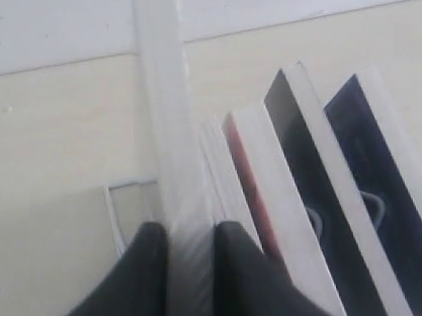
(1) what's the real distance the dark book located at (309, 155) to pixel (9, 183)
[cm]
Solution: 28.2 cm
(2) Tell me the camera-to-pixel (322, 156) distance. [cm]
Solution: 23.8 cm
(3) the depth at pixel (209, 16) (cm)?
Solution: 46.6 cm
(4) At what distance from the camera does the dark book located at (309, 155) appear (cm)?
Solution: 24.4 cm
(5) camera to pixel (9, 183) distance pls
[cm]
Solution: 42.0 cm
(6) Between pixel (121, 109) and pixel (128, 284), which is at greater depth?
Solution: pixel (121, 109)
